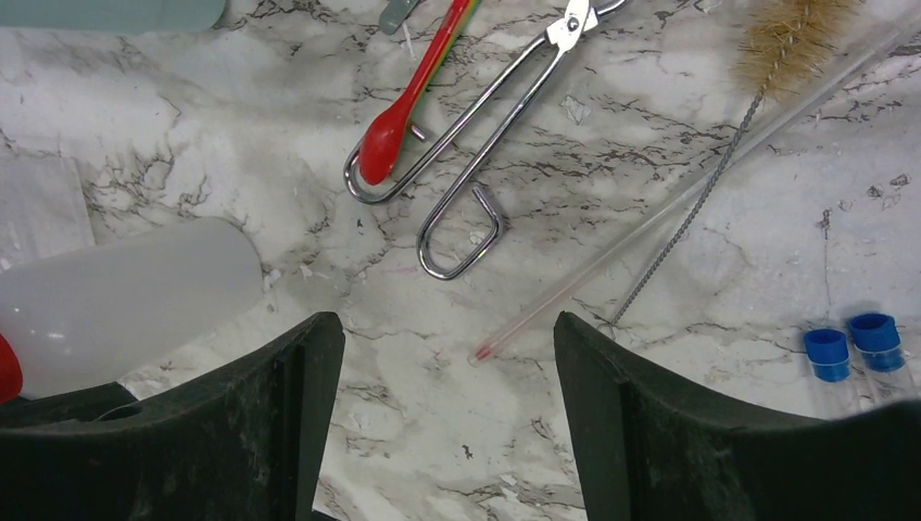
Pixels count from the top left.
Q: If you faced the camera, which of your ears, right or left, would be nearer to the bristle brush at (794,32)?
A: Left.
Q: To drag the small vial at (874,333) toward the centre of the photo, which way should it be pulled, left or right?
A: Left.
Q: If you ran np.fliplr on the photo, which side would the small vial at (874,333) appear on, right or left?
A: Left.
Q: Which is nearer to bumping into the top border of the picture: the small vial at (874,333) or the bristle brush at (794,32)?
A: The bristle brush.
